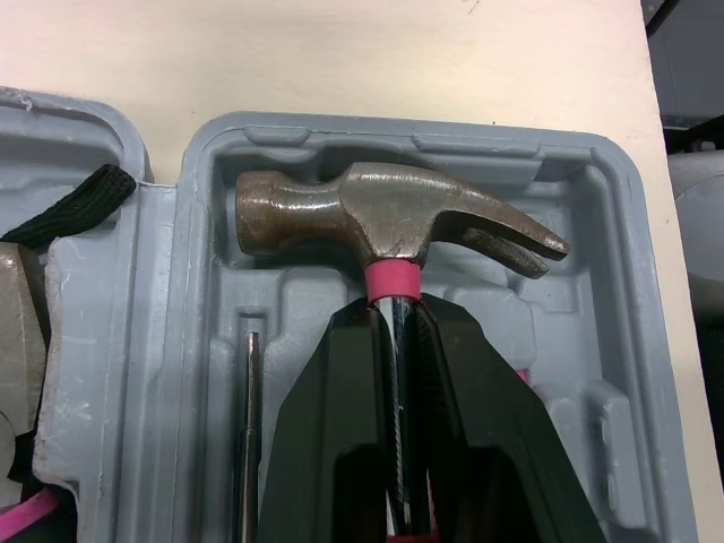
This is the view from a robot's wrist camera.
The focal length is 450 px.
depth from camera for the spot at pixel [488, 214]
Tell me briefly.

Close to 0.099m.

depth from camera for the spot at pixel [226, 39]
Tell me briefly.

Close to 0.133m.

depth from camera for the spot at pixel [311, 58]
Tell me briefly.

Close to 0.133m.

depth from camera for the spot at pixel [542, 405]
Tell me briefly.

Close to 0.067m.

depth from camera for the spot at pixel [80, 167]
Tell me briefly.

Close to 0.111m.

depth from camera for the spot at pixel [579, 103]
Tell me briefly.

Close to 0.134m.

quick q: the spot at pixel [395, 401] under 0.048m from the cam? Answer yes or no.

No

What distance is there between the spot at pixel [395, 401] and the spot at pixel [488, 214]? Tell me briefly.

Looks like 0.046m.

